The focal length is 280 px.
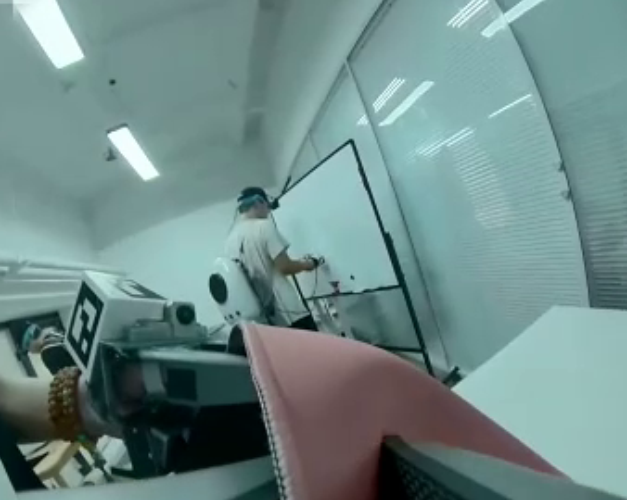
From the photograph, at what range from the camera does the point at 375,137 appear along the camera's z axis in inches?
72.66

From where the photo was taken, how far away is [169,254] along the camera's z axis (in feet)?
15.209

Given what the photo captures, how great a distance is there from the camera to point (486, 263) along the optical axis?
4.079 ft

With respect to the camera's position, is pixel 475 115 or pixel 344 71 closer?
pixel 475 115

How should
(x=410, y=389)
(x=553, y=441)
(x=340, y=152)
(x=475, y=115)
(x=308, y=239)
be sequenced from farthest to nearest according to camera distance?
(x=308, y=239) → (x=340, y=152) → (x=475, y=115) → (x=553, y=441) → (x=410, y=389)

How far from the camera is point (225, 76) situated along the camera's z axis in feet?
10.953

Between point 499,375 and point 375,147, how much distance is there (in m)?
1.713

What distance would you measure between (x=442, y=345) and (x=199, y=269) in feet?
13.042

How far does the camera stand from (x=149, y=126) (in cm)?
375.7

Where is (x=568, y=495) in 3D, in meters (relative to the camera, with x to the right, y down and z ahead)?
(0.062, 0.061, 0.034)

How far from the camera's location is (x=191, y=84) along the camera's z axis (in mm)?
3270

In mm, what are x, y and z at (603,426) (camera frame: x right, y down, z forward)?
(429, 257, 223)

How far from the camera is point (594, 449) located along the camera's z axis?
7.98 inches

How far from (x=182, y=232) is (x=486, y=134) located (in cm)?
466.3

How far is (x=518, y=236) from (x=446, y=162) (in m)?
0.538

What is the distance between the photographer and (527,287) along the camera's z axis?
102.7 cm

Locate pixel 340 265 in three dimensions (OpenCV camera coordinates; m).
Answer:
(0.196, 0.114, 2.094)

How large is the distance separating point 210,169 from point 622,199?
519.8 centimetres

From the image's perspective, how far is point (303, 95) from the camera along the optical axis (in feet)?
8.719

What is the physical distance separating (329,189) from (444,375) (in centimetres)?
160.0

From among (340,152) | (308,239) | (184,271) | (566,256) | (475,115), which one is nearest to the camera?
(566,256)

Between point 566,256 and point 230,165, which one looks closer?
point 566,256

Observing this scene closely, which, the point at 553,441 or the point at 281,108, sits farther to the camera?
the point at 281,108
